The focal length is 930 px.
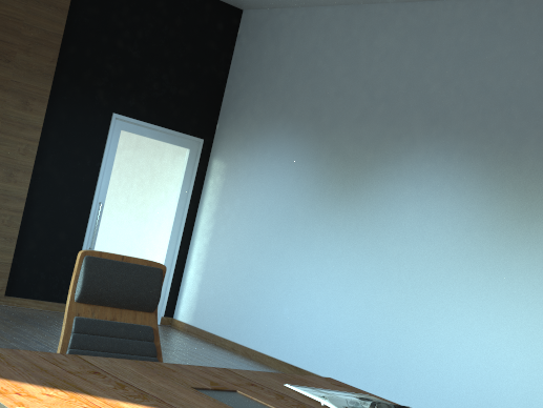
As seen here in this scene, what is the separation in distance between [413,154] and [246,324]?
104 inches

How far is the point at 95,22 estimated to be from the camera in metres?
9.60

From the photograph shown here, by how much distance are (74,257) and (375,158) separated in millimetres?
3357

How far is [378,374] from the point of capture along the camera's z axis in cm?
822

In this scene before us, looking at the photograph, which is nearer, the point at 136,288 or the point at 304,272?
the point at 136,288

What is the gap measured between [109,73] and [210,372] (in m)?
6.86

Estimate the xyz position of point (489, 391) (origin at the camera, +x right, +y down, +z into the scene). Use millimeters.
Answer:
(1739, 1492, 7322)

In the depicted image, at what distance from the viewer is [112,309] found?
3680 millimetres

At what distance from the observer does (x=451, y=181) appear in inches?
316

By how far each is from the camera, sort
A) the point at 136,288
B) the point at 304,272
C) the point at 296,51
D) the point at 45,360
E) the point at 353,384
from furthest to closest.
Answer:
the point at 296,51
the point at 304,272
the point at 353,384
the point at 136,288
the point at 45,360

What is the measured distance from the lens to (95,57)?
31.6 ft

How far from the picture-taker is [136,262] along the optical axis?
12.2 ft

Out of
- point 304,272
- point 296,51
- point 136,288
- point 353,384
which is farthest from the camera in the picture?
point 296,51

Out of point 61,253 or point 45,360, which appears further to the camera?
point 61,253

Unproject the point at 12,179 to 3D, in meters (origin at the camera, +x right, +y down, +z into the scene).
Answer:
(-2.53, -0.24, 9.12)

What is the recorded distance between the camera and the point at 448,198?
801cm

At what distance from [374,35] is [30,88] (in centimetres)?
337

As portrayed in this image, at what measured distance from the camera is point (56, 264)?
964cm

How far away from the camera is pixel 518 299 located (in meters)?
7.30

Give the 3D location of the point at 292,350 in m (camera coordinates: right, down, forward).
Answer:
(0.21, 1.44, 9.10)

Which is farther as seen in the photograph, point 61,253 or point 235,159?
point 235,159

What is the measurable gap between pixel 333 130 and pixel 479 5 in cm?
191

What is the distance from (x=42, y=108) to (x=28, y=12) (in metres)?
0.93
